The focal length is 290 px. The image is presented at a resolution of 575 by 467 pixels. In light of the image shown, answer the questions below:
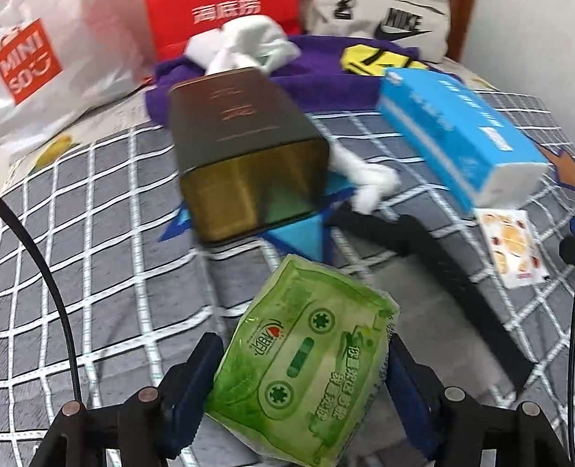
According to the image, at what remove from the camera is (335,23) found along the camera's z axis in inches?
14.58

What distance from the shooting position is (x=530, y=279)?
0.151 m

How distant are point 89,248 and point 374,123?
0.890 feet

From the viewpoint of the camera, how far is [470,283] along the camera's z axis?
0.140 metres

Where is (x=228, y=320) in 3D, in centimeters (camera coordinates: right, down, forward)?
(-3.1, 4.4, 13.7)

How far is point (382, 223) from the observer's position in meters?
0.168

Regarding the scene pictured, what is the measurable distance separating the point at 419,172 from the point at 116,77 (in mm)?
387

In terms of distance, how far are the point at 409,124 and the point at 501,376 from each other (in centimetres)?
21.3

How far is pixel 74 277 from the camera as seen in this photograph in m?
0.155

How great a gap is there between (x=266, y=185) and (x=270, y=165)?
1.4cm

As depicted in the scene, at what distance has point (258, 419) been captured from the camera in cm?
8.2

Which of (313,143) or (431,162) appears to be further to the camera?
(431,162)

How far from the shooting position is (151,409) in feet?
0.206

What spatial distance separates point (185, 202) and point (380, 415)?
0.465 feet

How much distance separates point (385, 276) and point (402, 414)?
8.7 cm

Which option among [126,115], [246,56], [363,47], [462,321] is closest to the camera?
[462,321]

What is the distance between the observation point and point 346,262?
0.161 meters

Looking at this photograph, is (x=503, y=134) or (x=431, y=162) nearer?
(x=503, y=134)

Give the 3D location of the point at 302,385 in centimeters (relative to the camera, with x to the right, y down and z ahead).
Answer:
(0.5, 5.2, 8.7)

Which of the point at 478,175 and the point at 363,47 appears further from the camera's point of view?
the point at 363,47

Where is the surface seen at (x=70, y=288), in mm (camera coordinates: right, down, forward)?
(-149, 33, 149)

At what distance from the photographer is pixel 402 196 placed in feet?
0.637

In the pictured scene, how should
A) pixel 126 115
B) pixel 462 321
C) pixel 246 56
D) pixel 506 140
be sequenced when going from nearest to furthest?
pixel 462 321 < pixel 506 140 < pixel 246 56 < pixel 126 115
